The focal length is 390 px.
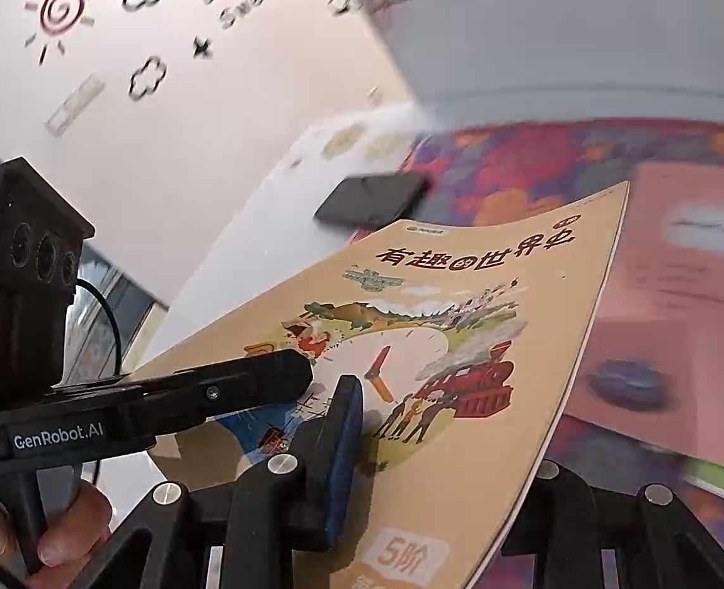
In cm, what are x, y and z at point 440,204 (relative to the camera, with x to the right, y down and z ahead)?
(7.6, -8.9, 37.0)

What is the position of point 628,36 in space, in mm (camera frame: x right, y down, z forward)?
(294, -299, 292)

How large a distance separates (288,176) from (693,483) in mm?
669

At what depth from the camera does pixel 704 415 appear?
148 millimetres

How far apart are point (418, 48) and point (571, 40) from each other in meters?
0.224

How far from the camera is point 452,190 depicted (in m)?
0.372

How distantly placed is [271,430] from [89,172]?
56.77 inches

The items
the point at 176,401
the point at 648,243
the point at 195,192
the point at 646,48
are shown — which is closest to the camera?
the point at 176,401

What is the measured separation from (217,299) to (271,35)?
148.8cm

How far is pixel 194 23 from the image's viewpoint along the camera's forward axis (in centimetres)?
119.2

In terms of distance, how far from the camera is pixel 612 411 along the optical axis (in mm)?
188

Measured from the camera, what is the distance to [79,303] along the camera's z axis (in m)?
1.270

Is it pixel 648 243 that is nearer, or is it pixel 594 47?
pixel 648 243

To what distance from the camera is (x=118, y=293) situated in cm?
136.2

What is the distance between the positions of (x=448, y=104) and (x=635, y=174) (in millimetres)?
326

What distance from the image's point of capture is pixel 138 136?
120.0 cm

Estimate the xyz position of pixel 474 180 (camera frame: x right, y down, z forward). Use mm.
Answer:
(110, -114, 364)

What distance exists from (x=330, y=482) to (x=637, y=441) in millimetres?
190

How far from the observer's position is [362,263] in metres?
0.222

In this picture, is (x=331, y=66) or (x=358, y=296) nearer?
(x=358, y=296)

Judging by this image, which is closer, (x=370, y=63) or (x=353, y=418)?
(x=353, y=418)

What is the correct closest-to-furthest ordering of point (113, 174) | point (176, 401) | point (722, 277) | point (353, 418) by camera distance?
point (353, 418)
point (176, 401)
point (722, 277)
point (113, 174)

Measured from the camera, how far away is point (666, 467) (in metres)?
0.150
